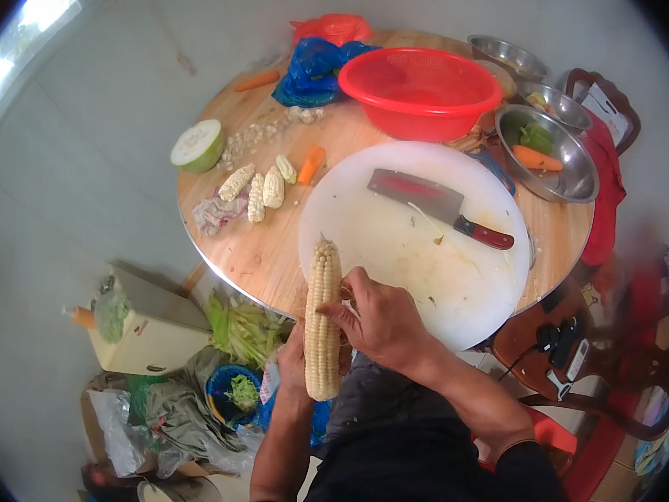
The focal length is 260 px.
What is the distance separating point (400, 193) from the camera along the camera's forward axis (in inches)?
17.80

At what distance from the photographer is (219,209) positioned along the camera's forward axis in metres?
0.51

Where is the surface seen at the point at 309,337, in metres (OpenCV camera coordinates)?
(-0.030, 0.105, 0.301)

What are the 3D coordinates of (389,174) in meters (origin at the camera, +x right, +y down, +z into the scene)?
(0.106, -0.147, 0.476)

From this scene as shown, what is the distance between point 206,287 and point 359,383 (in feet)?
2.98

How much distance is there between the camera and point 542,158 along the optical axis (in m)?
0.44

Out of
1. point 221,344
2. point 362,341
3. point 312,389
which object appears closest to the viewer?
point 362,341

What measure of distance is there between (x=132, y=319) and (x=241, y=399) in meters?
0.53

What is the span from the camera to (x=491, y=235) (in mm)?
374

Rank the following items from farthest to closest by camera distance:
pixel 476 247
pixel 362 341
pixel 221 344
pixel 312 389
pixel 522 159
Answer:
1. pixel 221 344
2. pixel 522 159
3. pixel 476 247
4. pixel 312 389
5. pixel 362 341

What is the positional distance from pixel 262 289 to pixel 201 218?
0.21 meters

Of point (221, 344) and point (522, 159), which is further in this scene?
point (221, 344)

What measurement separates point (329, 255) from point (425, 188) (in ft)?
0.85

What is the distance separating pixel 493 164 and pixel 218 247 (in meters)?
0.63

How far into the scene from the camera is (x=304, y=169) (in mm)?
533

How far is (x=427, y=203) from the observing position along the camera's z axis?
1.424ft

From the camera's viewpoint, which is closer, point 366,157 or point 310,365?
point 310,365

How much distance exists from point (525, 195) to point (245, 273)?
0.62 m

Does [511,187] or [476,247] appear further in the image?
[511,187]

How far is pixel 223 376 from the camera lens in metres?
0.83

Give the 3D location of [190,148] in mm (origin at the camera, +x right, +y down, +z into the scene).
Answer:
(-355, -256, 528)

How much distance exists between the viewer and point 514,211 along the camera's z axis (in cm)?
40.4

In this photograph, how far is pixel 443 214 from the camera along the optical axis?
1.375 feet
